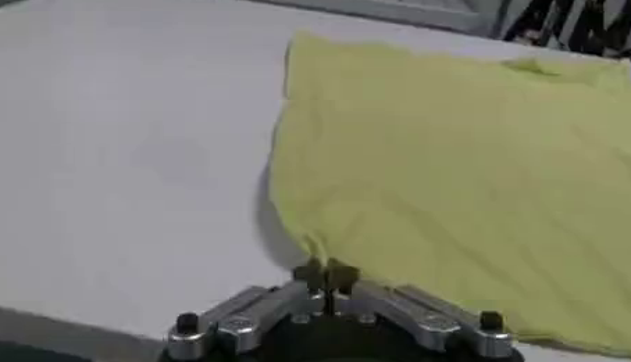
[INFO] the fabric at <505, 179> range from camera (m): 0.339
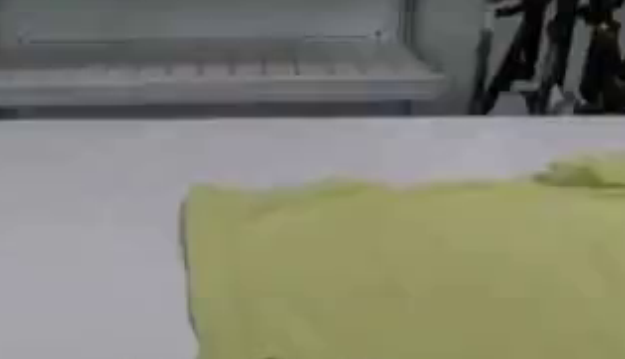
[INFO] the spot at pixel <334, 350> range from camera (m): 0.307
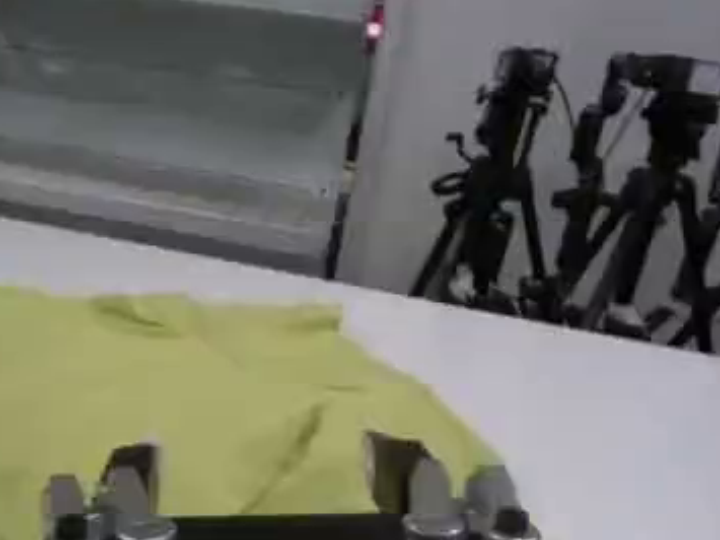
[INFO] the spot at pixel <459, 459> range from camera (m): 0.358
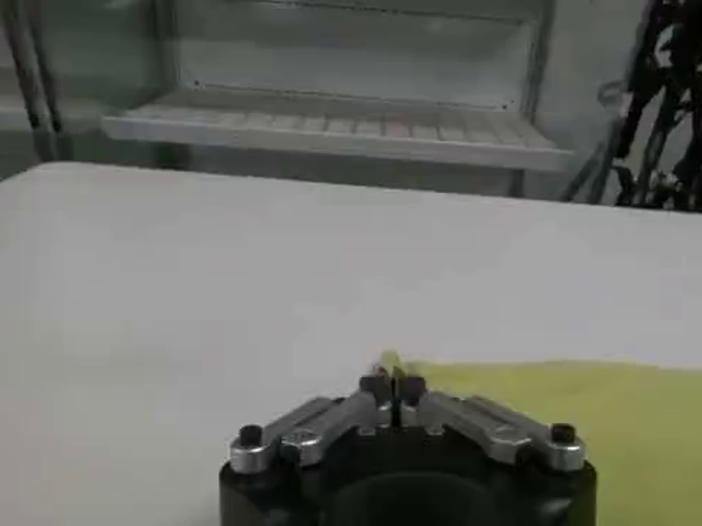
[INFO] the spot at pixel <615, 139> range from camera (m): 0.772
